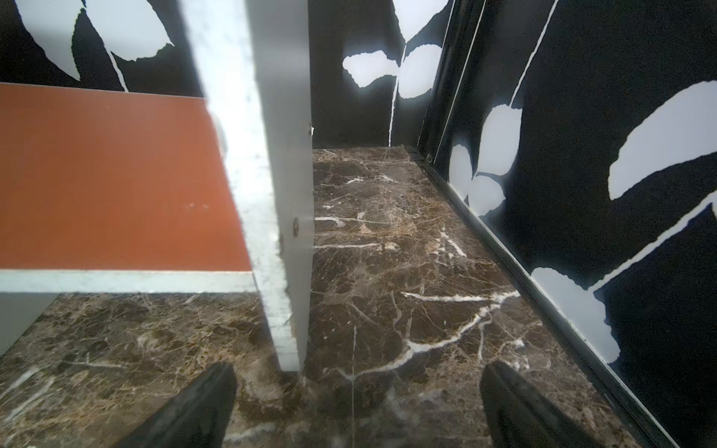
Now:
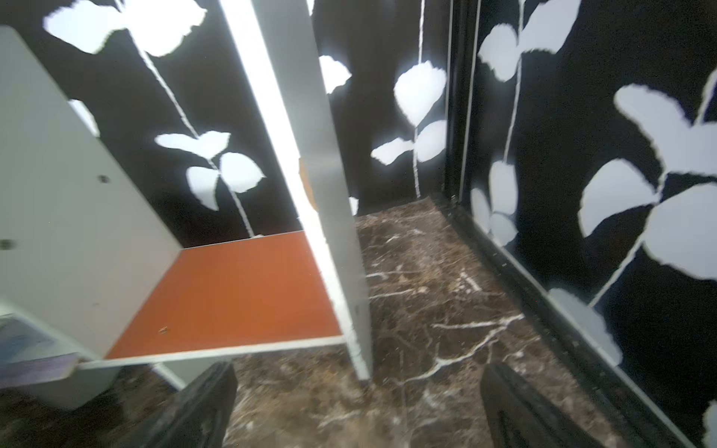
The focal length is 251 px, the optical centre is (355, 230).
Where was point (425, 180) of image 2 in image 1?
[400, 127]
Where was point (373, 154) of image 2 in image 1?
[345, 63]
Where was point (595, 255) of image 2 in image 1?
[622, 224]
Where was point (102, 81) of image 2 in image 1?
out of view
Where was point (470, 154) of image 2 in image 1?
[462, 100]
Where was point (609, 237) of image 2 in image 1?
[653, 197]
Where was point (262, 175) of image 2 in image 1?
[168, 40]
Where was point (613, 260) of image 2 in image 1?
[649, 230]
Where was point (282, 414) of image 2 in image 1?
[113, 429]
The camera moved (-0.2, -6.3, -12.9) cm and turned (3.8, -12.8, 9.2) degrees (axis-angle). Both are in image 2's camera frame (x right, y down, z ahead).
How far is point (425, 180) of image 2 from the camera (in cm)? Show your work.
Match in image 1: (400, 127)
Lens distortion: small
Without the rotation = (400, 127) rotated by (-3.8, 12.8, -9.2) degrees = (442, 130)
Shift in y = 130 - 180 = -50 px
Pixels from centre = 130 - 230 = -100 px
Depth = (focal length * move down - pixels from centre * move ahead) / shift = (251 * (-6.3) - (-100) * (-12.9)) / (-50) = (-1581.3 - 1290) / (-50) = -2871.3 / (-50) = 57.4 cm
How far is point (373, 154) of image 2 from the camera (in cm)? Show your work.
Match in image 1: (345, 63)
Lens distortion: small, but non-square pixels can throw off triangulation
Depth by eye ~ 51.9 cm
